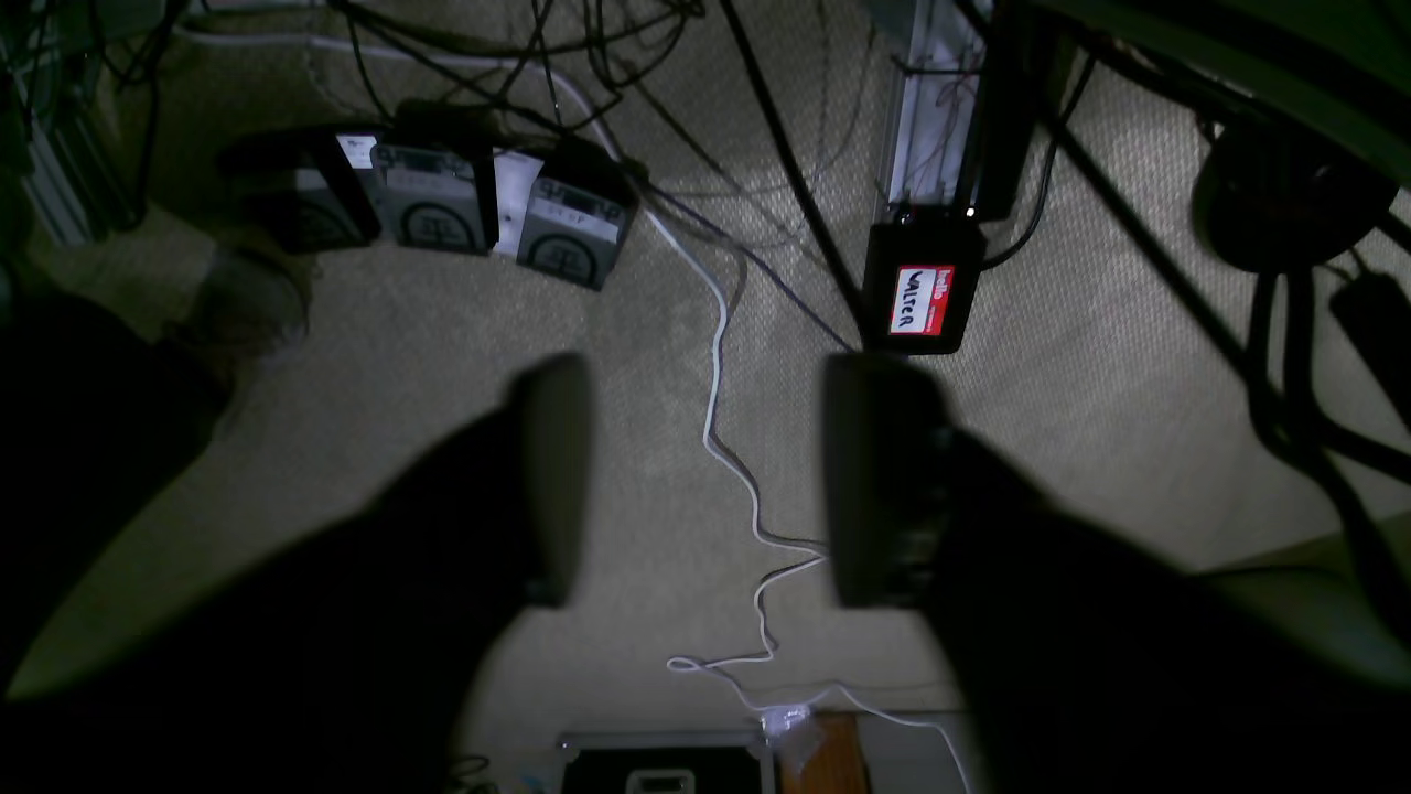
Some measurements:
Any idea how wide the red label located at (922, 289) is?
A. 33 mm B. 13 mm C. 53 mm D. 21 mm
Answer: C. 53 mm
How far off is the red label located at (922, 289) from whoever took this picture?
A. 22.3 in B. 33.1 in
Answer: A. 22.3 in
